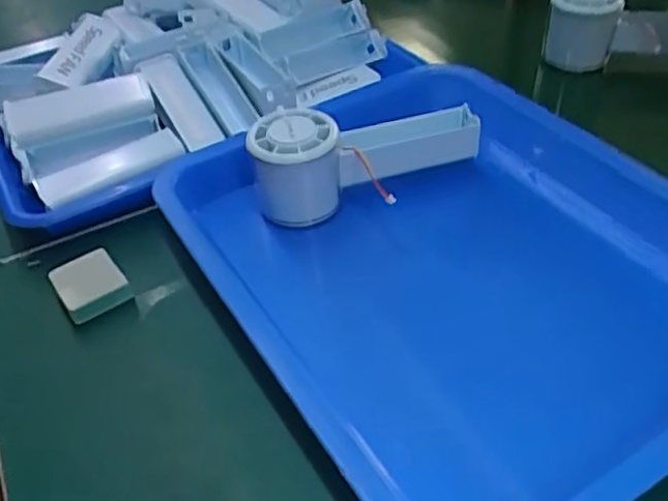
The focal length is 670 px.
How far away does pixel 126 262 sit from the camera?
429 mm

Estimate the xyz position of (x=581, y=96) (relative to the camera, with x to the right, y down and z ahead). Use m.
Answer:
(0.225, -0.140, 0.607)

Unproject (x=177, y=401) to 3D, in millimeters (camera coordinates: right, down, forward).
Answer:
(-84, 81, 359)

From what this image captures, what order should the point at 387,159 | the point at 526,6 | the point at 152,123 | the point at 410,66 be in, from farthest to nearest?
the point at 526,6, the point at 410,66, the point at 152,123, the point at 387,159

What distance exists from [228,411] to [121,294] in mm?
101

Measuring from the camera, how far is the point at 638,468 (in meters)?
0.269

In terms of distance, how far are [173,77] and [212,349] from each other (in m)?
0.226

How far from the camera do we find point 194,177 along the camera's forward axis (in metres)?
0.460

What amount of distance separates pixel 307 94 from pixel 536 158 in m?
0.178

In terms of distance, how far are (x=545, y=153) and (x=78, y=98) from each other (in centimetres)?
33.5

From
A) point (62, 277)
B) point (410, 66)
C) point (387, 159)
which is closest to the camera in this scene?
point (62, 277)

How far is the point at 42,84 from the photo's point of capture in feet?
1.560

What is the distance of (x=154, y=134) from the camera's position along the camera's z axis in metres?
0.481

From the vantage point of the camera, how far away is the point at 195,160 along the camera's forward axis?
0.455 metres

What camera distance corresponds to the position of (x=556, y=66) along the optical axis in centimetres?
59.0

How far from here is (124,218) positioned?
0.452 meters

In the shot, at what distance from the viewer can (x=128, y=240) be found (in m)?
0.439

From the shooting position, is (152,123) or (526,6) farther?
(526,6)

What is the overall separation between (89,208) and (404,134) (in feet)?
0.702

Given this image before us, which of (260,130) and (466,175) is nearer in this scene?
(260,130)

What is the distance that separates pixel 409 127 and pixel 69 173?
237mm

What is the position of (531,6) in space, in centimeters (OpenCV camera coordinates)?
(30.4, -37.5, 102.9)

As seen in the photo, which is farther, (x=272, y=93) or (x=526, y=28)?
(x=526, y=28)
